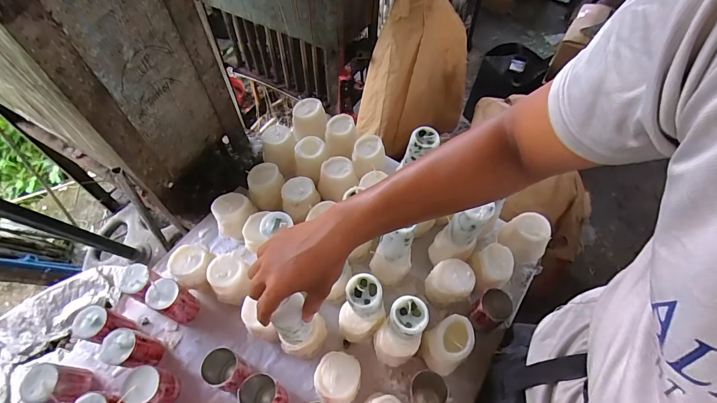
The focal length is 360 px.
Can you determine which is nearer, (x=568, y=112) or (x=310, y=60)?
(x=568, y=112)

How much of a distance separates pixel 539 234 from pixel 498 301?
14.5 cm

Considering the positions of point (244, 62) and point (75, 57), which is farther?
point (244, 62)

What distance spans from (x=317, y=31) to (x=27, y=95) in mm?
696

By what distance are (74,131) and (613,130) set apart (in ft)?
2.603

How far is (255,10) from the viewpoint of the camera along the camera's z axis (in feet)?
3.675

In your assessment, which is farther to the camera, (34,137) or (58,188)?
(58,188)

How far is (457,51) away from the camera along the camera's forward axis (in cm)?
119.1

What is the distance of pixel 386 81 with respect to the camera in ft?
3.249

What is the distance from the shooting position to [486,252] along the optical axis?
0.635 meters

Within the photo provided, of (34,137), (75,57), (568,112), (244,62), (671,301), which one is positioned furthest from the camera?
(244,62)

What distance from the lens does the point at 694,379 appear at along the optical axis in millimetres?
223

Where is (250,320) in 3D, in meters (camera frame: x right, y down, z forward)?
(-0.168, 0.185, 0.566)

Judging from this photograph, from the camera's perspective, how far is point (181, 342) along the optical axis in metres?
0.638

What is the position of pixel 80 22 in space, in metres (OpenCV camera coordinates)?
(-0.360, -0.231, 0.472)

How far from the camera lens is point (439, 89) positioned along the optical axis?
1129 mm

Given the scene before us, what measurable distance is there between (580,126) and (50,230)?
45.37 inches

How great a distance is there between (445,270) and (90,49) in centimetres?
61.3

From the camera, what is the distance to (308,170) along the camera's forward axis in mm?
750

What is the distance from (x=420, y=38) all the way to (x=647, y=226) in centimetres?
129.6

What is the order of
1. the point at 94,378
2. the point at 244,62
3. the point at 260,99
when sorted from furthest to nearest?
1. the point at 260,99
2. the point at 244,62
3. the point at 94,378

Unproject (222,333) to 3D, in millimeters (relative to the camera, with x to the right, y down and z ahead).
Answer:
(-245, 240, 659)

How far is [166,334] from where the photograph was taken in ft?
2.106
